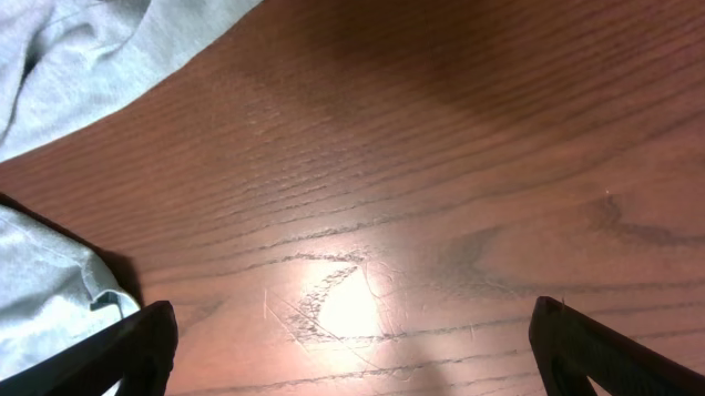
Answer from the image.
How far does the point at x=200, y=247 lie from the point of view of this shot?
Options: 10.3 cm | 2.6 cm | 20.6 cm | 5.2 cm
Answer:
20.6 cm
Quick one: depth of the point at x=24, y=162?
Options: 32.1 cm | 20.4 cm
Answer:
20.4 cm
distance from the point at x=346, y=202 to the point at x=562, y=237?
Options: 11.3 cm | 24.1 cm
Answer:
11.3 cm
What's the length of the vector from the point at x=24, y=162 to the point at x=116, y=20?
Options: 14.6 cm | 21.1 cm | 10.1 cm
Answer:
10.1 cm
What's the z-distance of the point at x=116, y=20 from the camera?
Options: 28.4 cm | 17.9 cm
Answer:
17.9 cm
